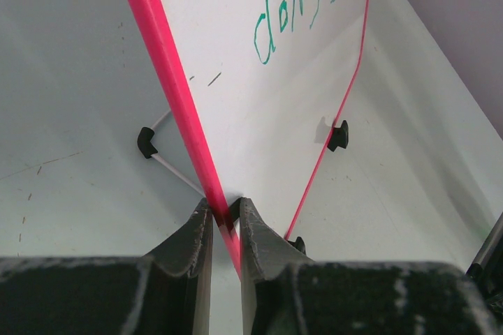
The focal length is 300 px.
Is the gripper going to be short of the whiteboard at (256, 82) even after moving 1 centimeter in the direction it points?
yes
Align with the whiteboard at (256, 82): left or right?
right
